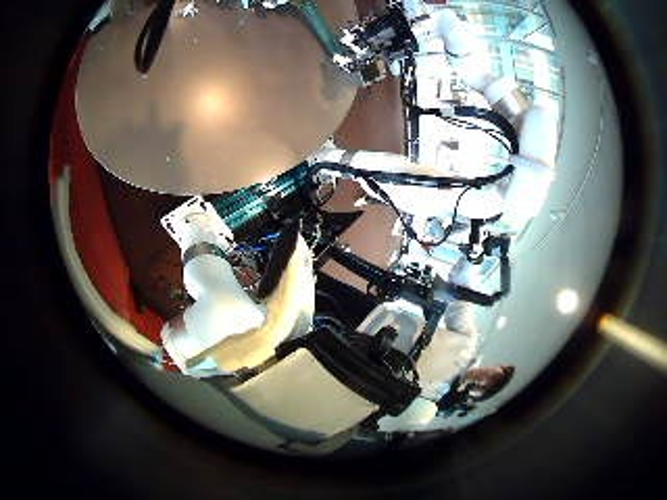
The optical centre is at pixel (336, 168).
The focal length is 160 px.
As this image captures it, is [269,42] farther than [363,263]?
No

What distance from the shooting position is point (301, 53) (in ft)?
1.15

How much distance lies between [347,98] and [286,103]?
23.3cm

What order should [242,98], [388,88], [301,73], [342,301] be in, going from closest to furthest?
[242,98]
[301,73]
[342,301]
[388,88]

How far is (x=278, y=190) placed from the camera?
1.539ft

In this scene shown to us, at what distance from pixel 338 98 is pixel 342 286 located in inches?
32.80

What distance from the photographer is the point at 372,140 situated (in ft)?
6.82

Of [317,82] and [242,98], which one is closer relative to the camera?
[242,98]

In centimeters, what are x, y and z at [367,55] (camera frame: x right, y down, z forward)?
(8.5, -30.6, 35.9)

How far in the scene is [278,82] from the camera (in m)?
0.33

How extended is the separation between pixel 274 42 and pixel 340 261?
35.11 inches

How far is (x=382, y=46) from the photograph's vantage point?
1.112 feet

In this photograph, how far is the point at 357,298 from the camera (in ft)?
1.95

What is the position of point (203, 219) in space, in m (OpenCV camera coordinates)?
(-0.319, 0.121, 0.296)

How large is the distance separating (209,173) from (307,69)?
0.35m

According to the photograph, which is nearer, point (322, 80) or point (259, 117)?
point (259, 117)

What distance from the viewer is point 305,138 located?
0.42 meters

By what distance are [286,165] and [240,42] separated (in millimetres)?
310

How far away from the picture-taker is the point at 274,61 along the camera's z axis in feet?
1.01

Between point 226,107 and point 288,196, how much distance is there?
12.88 inches

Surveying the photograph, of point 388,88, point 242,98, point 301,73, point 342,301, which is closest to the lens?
point 242,98

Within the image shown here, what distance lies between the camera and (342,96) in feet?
1.62

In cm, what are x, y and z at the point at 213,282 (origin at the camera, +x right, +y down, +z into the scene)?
(-16.6, 15.3, 14.7)
